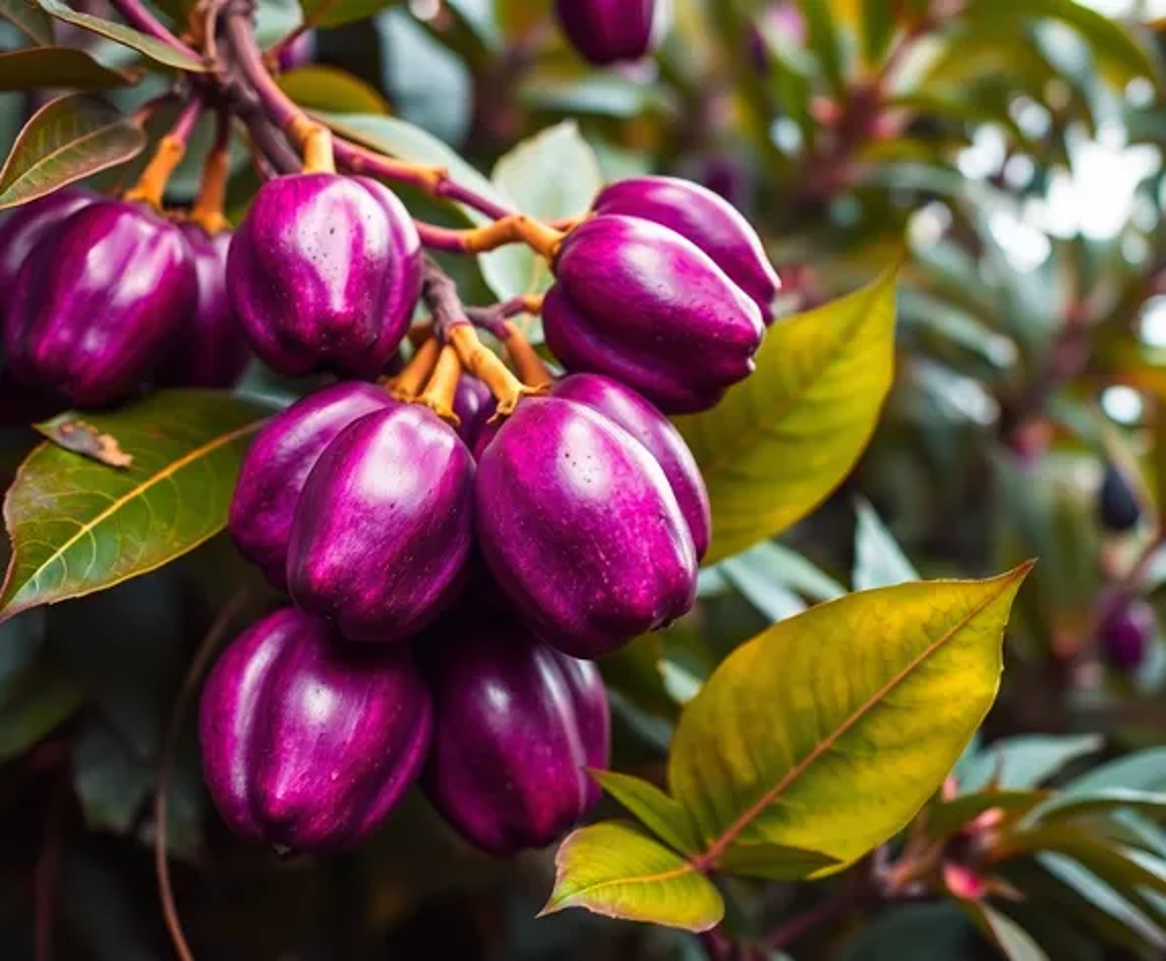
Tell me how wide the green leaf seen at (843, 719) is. 4.2 centimeters.
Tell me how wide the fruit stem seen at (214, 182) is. 0.4 centimeters.
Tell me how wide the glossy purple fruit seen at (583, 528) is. 4.1 centimeters.
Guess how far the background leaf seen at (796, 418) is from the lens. 40.7 centimeters.
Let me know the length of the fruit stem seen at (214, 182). 2.4 centimeters.
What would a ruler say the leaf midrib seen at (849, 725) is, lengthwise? 8.5 centimeters.
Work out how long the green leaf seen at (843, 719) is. 7.6 centimeters.
